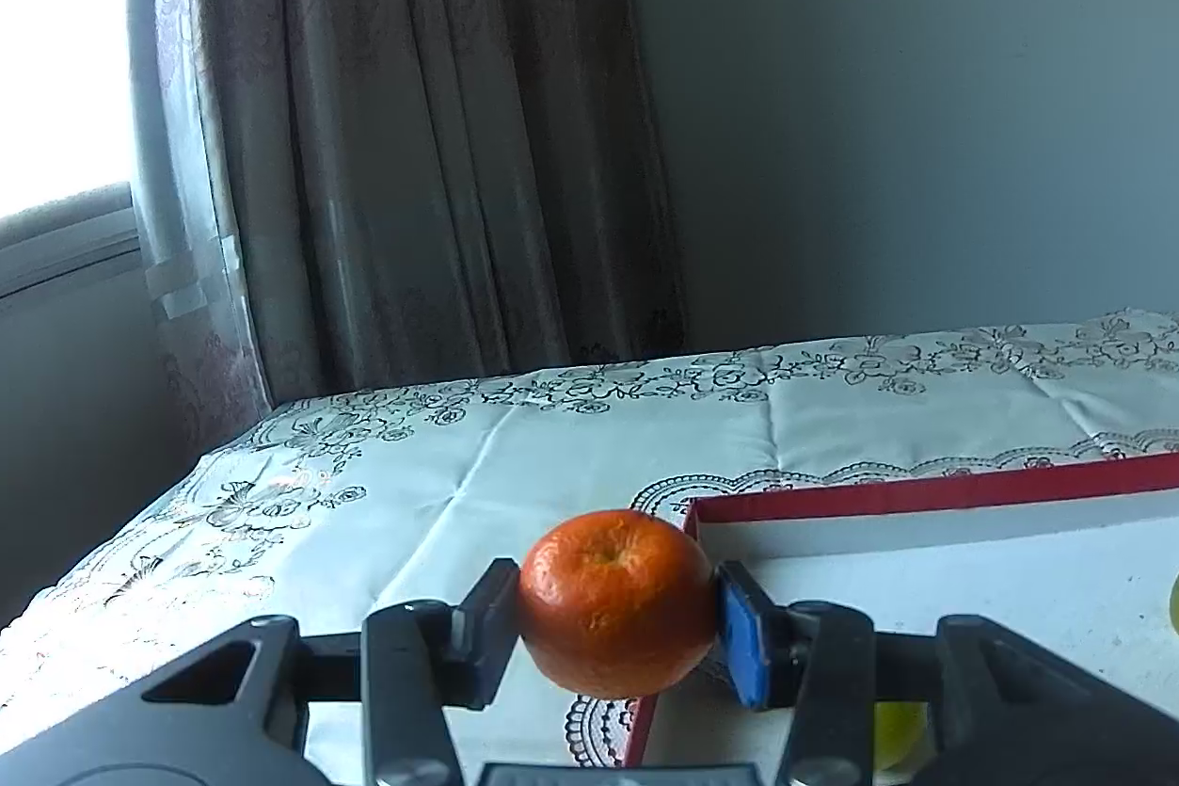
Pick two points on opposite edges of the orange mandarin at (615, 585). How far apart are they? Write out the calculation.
Physical size ≈ 3.8 cm
Opposite edges: (613, 510), (620, 699)
Apparent size = √((620 − 613)² + (699 − 510)²) = 189 px
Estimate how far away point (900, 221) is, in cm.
109.4
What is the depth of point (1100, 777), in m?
0.05
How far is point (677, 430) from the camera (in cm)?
47.7
